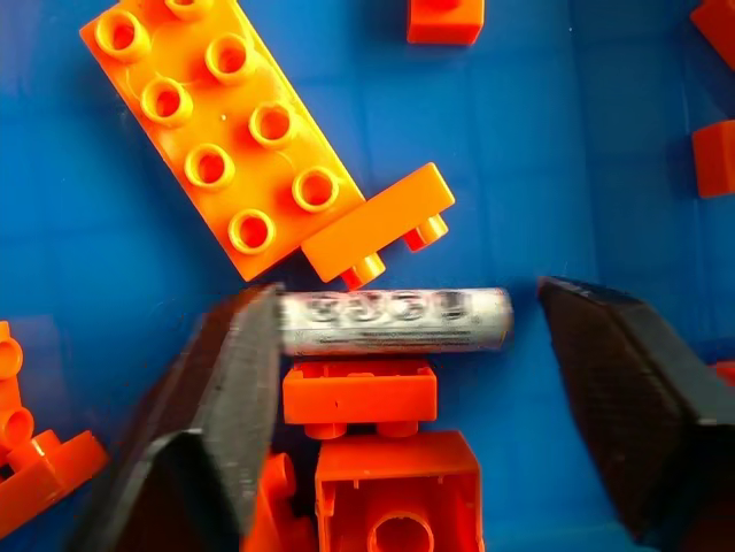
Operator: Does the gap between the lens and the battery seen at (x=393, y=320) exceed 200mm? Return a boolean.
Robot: false
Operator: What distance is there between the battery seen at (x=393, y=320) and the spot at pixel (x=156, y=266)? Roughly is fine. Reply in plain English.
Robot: The straight-line distance between the battery seen at (x=393, y=320) and the spot at pixel (x=156, y=266) is 58mm.
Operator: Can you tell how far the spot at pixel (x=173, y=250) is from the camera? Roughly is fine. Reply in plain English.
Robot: The depth of the spot at pixel (x=173, y=250) is 108mm.
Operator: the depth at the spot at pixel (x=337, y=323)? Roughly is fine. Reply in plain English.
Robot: The estimated depth of the spot at pixel (x=337, y=323) from the camera is 98mm.
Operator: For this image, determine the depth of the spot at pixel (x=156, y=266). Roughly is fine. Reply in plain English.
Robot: From where the picture was taken, the spot at pixel (x=156, y=266) is about 108mm away.
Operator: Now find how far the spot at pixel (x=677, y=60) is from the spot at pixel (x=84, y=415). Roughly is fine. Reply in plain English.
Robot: The vector from the spot at pixel (x=84, y=415) to the spot at pixel (x=677, y=60) has a length of 165mm.
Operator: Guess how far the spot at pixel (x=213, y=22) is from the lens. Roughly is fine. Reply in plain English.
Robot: The spot at pixel (x=213, y=22) lies at roughly 93mm from the camera.
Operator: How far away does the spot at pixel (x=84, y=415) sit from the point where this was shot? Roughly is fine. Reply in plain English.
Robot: In camera coordinates, the spot at pixel (x=84, y=415) has a depth of 110mm.
